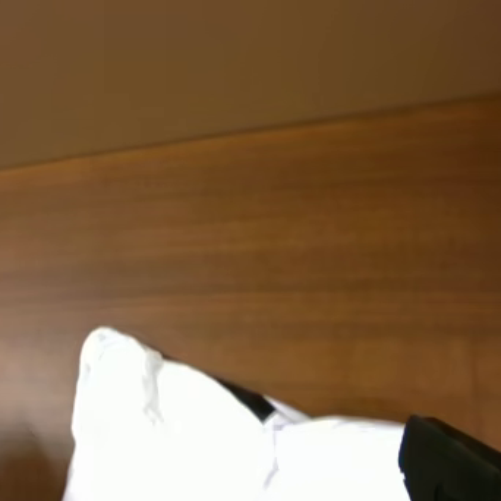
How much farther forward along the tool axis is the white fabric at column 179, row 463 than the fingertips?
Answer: 9.7 inches
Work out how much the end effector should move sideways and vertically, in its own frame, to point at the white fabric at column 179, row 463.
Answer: 0.2 inches left / 10.9 inches down
